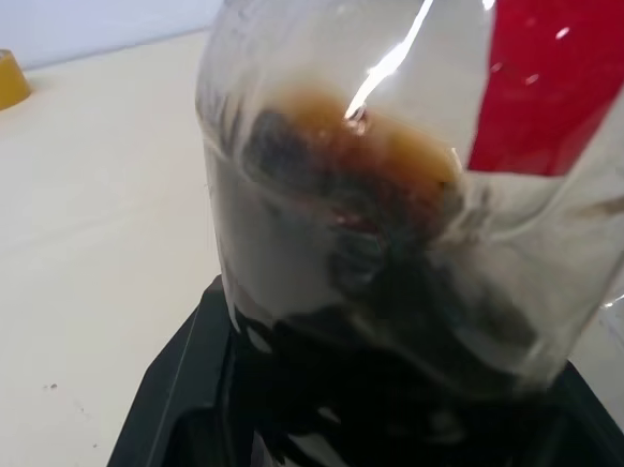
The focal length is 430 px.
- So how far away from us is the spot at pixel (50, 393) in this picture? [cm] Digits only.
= 15
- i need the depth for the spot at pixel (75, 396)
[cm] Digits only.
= 15
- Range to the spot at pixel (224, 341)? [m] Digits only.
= 0.07
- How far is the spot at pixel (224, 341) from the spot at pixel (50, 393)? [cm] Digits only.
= 13
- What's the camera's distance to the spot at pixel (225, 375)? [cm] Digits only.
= 7
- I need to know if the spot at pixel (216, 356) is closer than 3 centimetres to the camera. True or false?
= False
